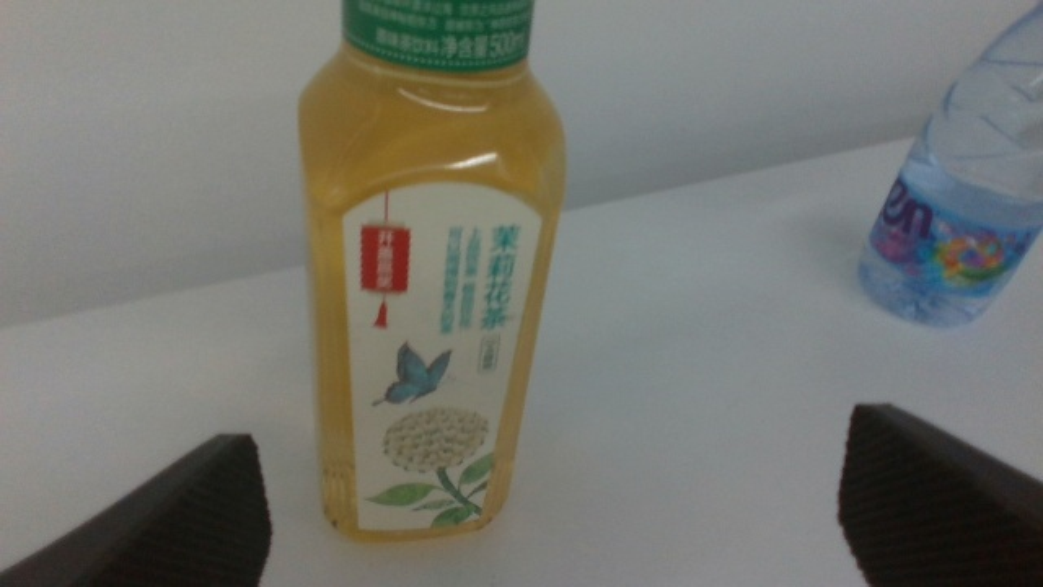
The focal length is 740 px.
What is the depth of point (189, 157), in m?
0.351
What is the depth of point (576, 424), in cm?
30.1
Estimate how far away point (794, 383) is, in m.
0.333
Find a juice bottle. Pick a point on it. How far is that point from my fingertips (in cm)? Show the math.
Where the fingertips would meet: pixel (551, 474), depth ≈ 11.9 cm
Juice bottle: pixel (434, 310), depth ≈ 17.4 cm
Forward = object depth − fingertip depth = 17.4 − 11.9 = 5.5 cm
Right of the fingertips ≈ -2.6 cm
Down from the fingertips ≈ -2.5 cm
Total distance = √(forward² + right² + down²) = √(5.5² + (-2.6)² + (-2.5)²) = 6.6 cm
